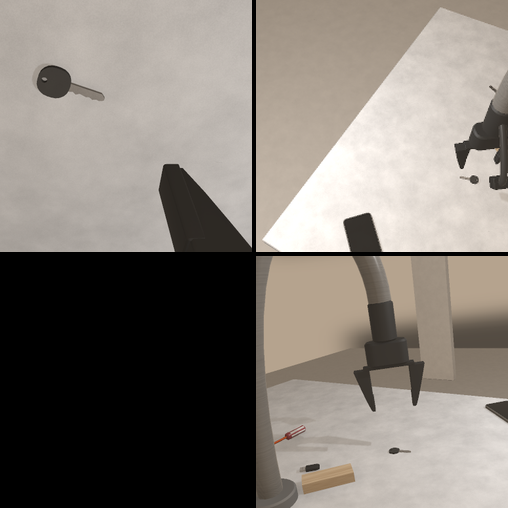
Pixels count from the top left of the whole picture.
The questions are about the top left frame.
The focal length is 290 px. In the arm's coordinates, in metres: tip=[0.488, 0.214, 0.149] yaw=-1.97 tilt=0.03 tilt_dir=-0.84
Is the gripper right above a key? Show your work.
Key: pixel (62, 84)
Spot straight below the gripper: (71, 74)
Gap right in the image ≈ -0.005 m
Gap up in the image ≈ -0.005 m
Image right, in the arm's axes = (cos(yaw), sin(yaw)) = (cos(-1.97), sin(-1.97)) = (-0.389, -0.921)
Image up, in the arm's axes = (-sin(yaw), cos(yaw)) = (0.921, -0.389)
Move = gap right * image right + gap up * image up = -0.005 * (-0.389, -0.921) + (-0.005) * (0.921, -0.389) = (-0.003, 0.007) m
Target = tip + move = (0.488, 0.214) + (-0.003, 0.007) = (0.485, 0.221) m
Distance to move = sqrt((-0.003)^2 + 0.007^2) = 0.008 m
Lined up (within 0.02 m)? 0.008 < 0.02, so yes
